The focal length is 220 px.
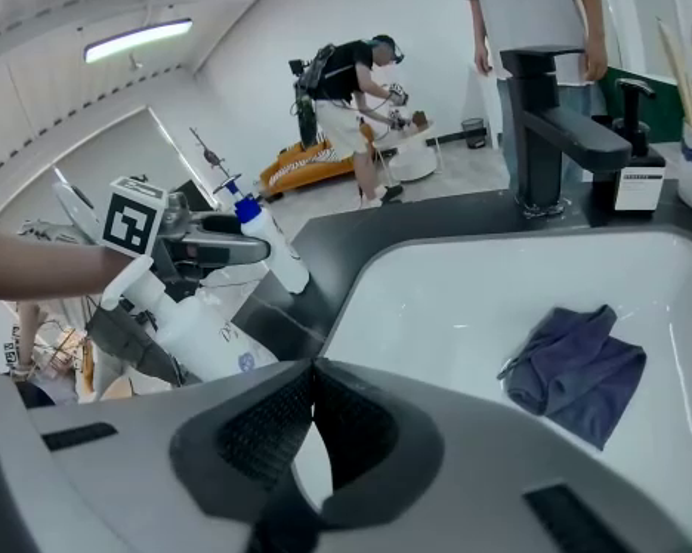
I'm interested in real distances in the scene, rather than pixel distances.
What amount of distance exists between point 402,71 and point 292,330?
278.7 centimetres

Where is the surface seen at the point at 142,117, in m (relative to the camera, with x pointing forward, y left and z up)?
(2.011, 3.017, 2.336)

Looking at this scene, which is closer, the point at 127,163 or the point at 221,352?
the point at 221,352

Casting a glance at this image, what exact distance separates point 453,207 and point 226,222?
31.4cm

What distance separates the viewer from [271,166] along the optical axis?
306.6 cm

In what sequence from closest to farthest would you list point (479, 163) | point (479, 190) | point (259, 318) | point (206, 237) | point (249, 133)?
point (206, 237) → point (259, 318) → point (479, 190) → point (479, 163) → point (249, 133)

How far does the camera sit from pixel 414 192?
1815 millimetres

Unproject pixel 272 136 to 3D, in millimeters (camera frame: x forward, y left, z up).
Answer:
(3044, 1149, 2251)

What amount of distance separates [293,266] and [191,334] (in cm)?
16.7

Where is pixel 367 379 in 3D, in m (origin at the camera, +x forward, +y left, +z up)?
(0.093, -0.010, -0.044)

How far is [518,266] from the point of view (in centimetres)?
23.9

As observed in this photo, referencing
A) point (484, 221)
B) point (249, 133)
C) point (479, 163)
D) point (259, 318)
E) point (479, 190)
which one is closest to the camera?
point (484, 221)

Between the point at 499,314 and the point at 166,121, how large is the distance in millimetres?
4288

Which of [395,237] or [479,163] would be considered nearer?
[395,237]

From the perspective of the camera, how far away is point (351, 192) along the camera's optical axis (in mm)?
2339

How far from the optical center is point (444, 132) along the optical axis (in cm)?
215.4

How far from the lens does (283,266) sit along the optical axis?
0.926ft

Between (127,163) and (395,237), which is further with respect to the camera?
(127,163)

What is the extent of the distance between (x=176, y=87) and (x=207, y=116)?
0.739m

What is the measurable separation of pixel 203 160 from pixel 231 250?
3864 millimetres

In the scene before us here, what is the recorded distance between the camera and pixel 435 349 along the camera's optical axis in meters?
0.296

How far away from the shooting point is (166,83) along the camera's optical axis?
2075 millimetres

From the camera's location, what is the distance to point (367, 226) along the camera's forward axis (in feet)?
1.167
